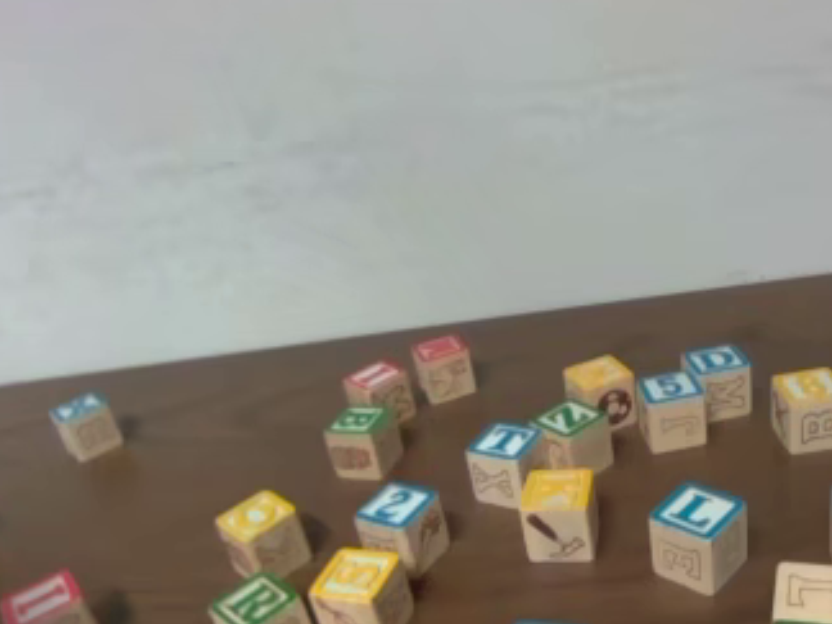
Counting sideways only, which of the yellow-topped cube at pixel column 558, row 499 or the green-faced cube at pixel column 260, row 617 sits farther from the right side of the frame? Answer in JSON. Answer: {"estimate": "the green-faced cube"}
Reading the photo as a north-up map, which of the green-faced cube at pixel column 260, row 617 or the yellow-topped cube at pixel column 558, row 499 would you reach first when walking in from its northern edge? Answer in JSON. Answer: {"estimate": "the yellow-topped cube"}
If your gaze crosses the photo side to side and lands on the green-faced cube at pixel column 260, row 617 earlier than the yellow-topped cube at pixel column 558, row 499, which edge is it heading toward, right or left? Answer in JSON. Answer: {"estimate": "right"}
